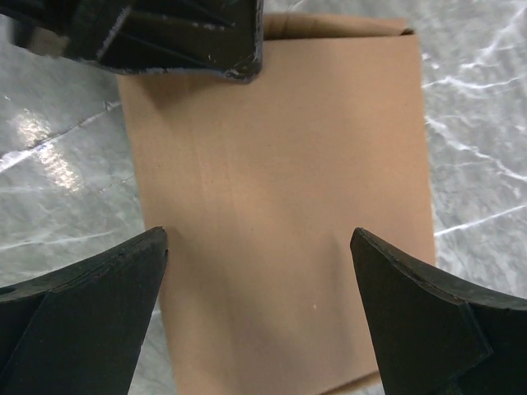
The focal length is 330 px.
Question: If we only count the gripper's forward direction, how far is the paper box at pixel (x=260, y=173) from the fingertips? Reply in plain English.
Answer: Measured along the approach axis, the fingertips are short of the paper box at pixel (x=260, y=173) by 3.3 cm.

